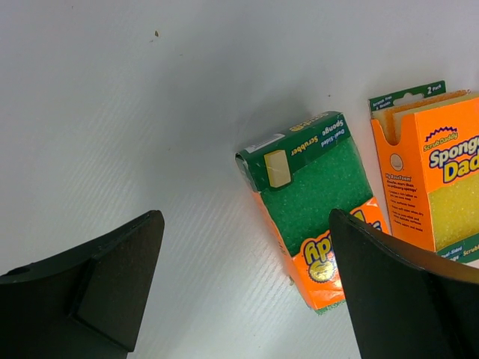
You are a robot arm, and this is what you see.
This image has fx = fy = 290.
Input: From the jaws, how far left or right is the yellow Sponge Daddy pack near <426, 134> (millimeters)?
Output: 120mm to the right or so.
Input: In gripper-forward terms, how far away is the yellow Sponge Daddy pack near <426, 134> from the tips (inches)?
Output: 2.6in more.
